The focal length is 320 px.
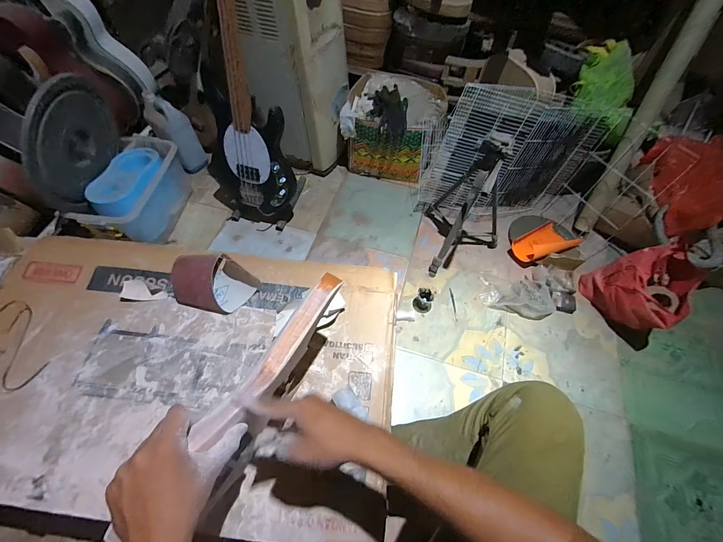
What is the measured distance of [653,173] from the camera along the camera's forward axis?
1138mm

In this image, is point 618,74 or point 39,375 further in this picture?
point 618,74

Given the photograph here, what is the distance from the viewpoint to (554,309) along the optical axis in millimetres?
1163

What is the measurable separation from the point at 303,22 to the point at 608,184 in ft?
4.065

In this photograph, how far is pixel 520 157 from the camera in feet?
3.855

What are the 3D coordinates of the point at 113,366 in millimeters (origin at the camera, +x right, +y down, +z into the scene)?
(-509, 196, 663)

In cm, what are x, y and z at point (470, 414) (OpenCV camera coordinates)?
(19.3, 25.5, 57.3)

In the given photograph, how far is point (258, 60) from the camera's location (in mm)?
1116

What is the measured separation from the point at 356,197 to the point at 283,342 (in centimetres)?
108.6

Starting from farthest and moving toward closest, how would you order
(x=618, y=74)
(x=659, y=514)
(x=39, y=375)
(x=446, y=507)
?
(x=618, y=74) → (x=659, y=514) → (x=39, y=375) → (x=446, y=507)

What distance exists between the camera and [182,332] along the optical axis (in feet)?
2.289

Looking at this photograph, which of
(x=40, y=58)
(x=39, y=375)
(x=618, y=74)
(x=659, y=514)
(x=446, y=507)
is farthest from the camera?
(x=618, y=74)

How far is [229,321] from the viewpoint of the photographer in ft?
2.322

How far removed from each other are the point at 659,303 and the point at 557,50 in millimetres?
1066

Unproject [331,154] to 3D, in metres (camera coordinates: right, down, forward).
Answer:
(-0.134, -0.518, 1.442)

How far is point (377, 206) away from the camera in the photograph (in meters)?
1.456

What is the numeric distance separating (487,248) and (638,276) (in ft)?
1.577

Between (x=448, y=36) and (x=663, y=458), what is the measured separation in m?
1.635

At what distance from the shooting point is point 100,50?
4.195 feet

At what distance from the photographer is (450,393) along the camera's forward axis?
104.8cm

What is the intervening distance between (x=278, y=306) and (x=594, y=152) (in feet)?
4.227

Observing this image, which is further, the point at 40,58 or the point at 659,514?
the point at 40,58
